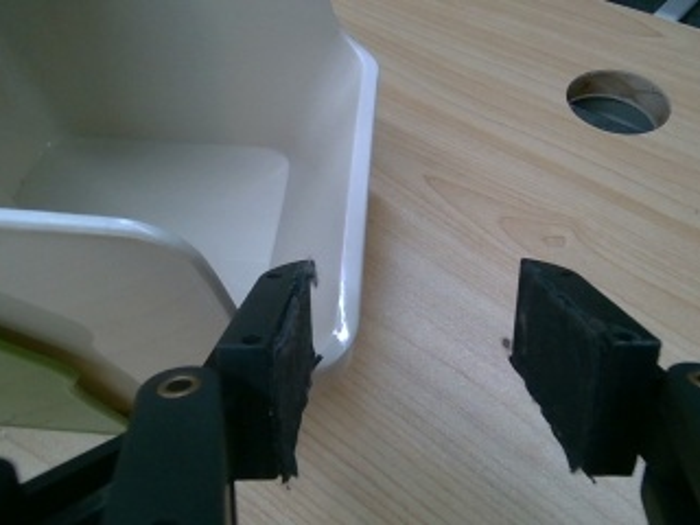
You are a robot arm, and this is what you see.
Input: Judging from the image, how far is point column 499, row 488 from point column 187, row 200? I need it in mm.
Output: 166 millimeters
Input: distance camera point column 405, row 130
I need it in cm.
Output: 23.3 centimeters
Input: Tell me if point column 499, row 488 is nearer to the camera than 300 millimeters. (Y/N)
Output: Y
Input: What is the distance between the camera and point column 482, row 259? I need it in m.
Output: 0.189 meters
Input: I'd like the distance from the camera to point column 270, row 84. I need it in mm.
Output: 199 millimeters
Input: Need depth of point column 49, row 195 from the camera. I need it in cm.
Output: 21.5 centimeters
